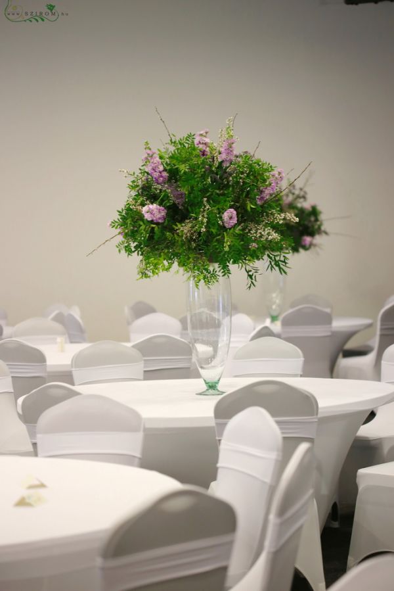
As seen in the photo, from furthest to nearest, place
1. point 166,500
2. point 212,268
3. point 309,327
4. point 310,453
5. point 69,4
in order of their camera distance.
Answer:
point 69,4 → point 309,327 → point 212,268 → point 310,453 → point 166,500

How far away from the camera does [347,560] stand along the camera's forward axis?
3639 millimetres

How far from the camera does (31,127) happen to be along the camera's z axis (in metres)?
9.55

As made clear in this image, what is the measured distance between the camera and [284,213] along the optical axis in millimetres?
3305

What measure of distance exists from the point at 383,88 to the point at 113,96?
337 cm

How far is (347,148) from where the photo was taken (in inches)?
385

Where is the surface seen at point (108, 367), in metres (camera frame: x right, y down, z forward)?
(-0.49, 0.40, 4.30)

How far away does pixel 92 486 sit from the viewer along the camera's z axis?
2139mm

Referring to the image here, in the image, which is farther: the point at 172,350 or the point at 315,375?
the point at 315,375

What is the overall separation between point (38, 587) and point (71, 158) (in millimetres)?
8169

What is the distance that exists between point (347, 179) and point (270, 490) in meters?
8.08

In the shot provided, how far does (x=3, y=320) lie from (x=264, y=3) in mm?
5044

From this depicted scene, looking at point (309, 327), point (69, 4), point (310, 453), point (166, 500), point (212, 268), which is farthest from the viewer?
point (69, 4)

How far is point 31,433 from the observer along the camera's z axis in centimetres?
311

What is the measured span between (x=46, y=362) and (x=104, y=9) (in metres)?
6.15

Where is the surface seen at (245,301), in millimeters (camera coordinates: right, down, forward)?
(606, 74, 9758)

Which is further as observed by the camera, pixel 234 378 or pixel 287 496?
pixel 234 378

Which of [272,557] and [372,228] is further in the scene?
[372,228]

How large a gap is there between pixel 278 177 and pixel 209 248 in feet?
1.37

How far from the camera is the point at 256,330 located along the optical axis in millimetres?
5301

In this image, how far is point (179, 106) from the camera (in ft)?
31.8

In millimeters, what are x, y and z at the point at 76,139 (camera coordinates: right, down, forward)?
(-1487, -1921, 9594)

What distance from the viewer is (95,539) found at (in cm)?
180
